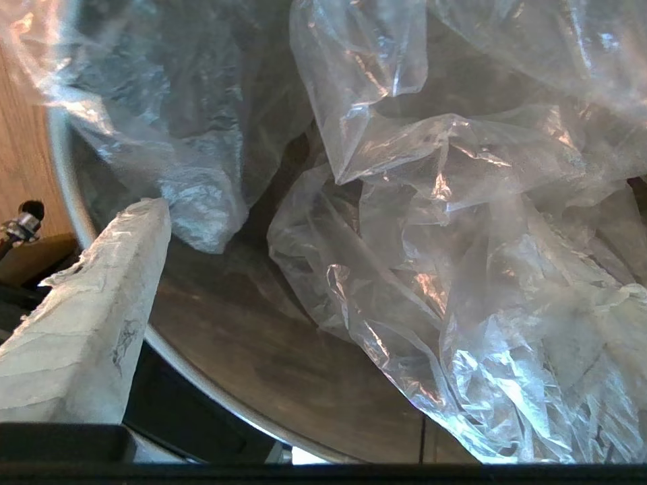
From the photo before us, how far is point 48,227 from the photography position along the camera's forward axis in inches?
24.14

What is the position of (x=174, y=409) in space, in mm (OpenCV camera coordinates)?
(-132, 149, 378)

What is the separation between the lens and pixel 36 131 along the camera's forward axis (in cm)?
50.5

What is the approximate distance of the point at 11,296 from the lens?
15.41 inches

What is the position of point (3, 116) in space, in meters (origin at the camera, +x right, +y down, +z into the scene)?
(-0.385, -0.151, 0.501)

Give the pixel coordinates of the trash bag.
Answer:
(461,221)

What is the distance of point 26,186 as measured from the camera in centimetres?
57.1

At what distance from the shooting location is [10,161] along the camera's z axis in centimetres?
54.8

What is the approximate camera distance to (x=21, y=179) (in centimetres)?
56.6

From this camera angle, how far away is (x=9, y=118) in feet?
1.640

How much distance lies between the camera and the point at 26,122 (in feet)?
1.636
